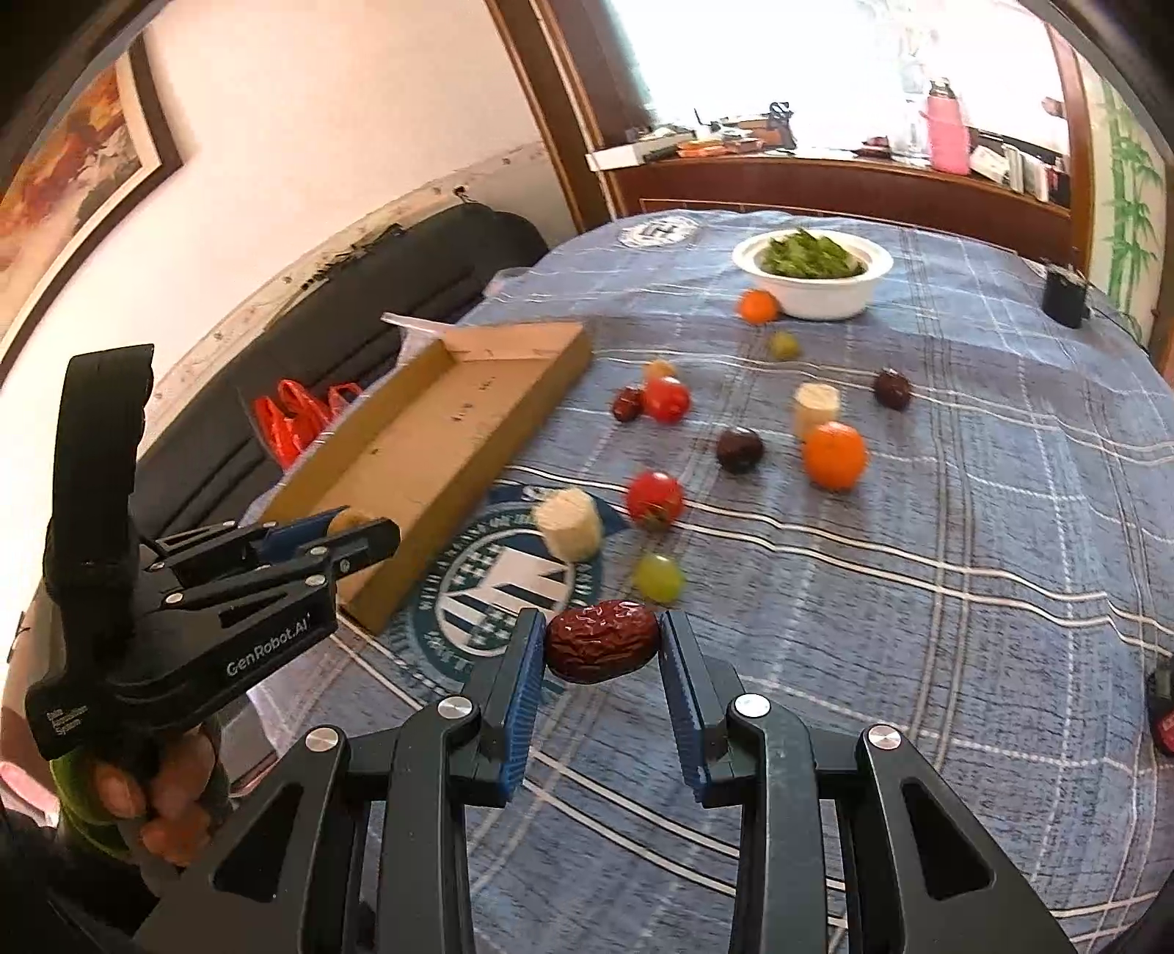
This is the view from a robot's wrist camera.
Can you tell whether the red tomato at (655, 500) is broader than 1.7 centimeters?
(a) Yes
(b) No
a

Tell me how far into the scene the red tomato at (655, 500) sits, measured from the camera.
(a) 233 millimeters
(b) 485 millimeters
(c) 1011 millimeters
a

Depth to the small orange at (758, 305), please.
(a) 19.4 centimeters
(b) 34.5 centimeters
b

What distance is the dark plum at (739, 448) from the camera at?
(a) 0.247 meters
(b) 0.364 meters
a

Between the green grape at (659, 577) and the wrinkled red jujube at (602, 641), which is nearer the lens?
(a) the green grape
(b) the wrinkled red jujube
b

